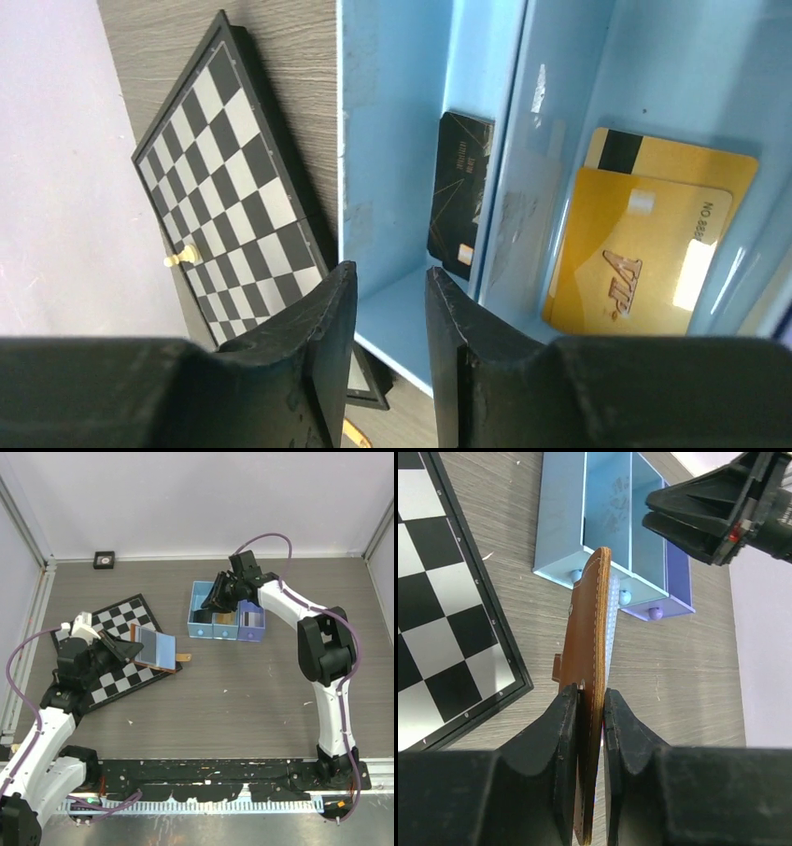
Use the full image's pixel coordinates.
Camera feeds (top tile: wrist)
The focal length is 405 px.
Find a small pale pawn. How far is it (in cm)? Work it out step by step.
Location: (180, 255)
Endpoints: (170, 266), (197, 249)
Apparent span = sqrt((197 - 170)^2 + (266 - 249)^2) = 32 px
True span ≈ 3.3 cm
Distance from the camera = focal length * true span / apparent span = 405 * 3.3 / 32 = 41.8 cm
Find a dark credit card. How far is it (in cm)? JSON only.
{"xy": [459, 191], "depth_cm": 21.9}
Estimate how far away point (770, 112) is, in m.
0.131
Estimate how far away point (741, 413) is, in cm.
3.1
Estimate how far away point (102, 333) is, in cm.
62.3
